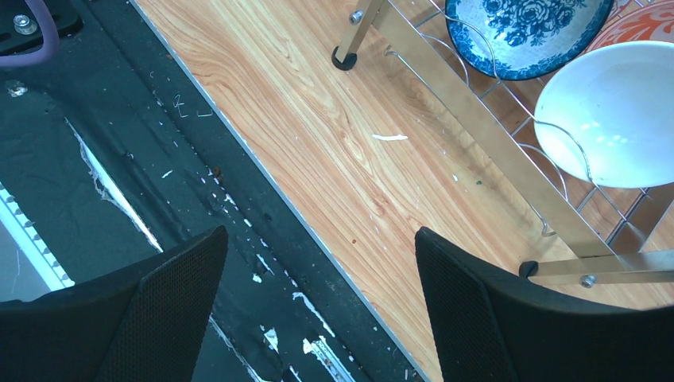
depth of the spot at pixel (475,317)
Roughly 8.6 cm from the viewpoint.

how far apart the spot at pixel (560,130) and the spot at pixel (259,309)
About 29.2 cm.

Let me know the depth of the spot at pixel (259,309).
Somewhere near 25.0 cm.

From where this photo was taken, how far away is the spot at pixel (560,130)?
Estimated at 29.6 cm.

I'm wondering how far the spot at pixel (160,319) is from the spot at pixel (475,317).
roughly 8.4 cm

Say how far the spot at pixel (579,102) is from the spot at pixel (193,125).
Around 31.7 cm.

